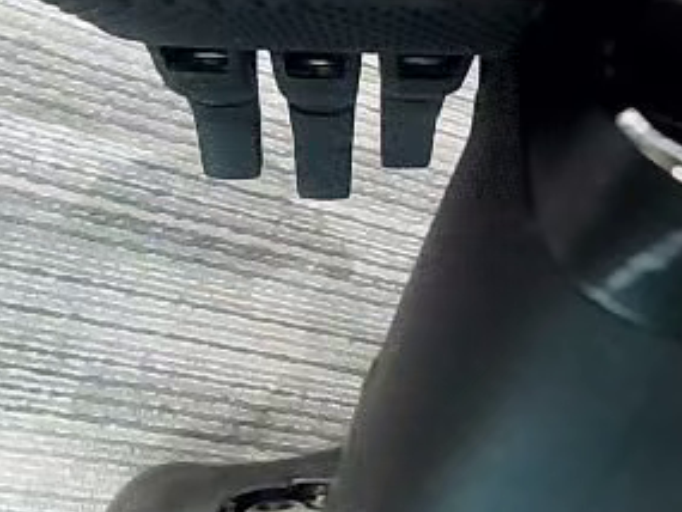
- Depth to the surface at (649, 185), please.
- 0.059 meters.
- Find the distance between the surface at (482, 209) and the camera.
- 0.076 meters.
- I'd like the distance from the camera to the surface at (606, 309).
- 0.065 meters.
